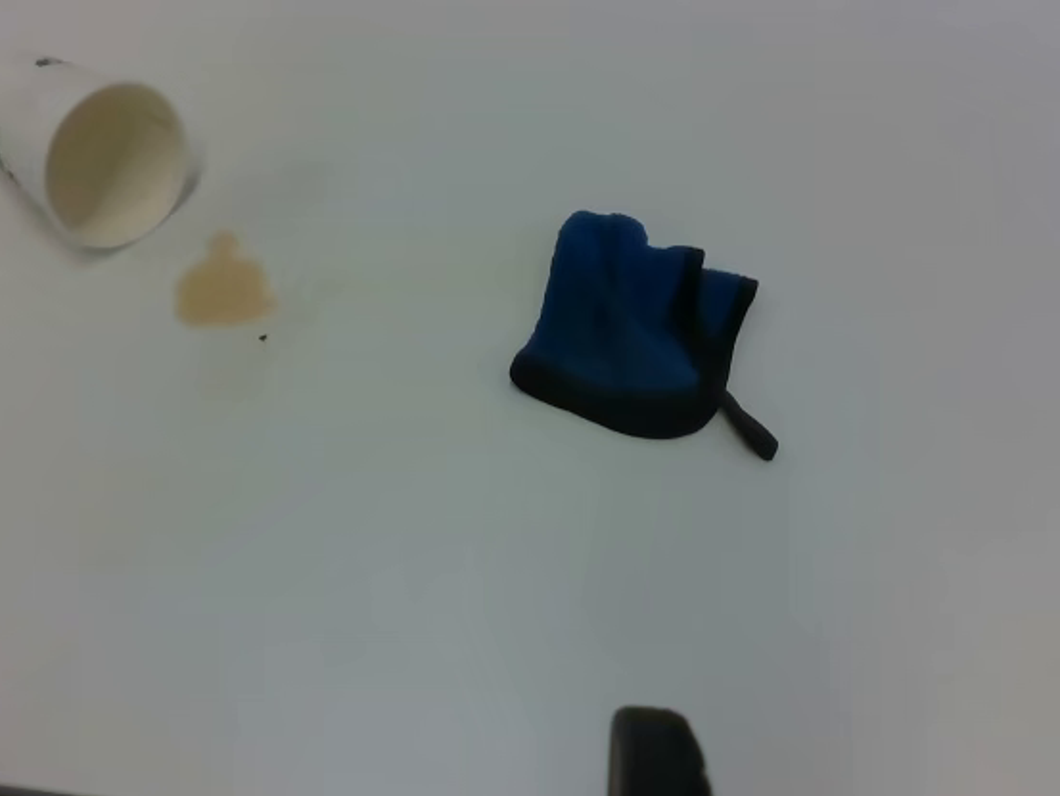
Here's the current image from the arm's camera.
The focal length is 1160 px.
Quick one: the stain narrower than 110 mm?
1. Yes
2. No
Answer:
1
To put the stain where the rag is, should it go right or left in the photo?
1. left
2. right
Answer:
2
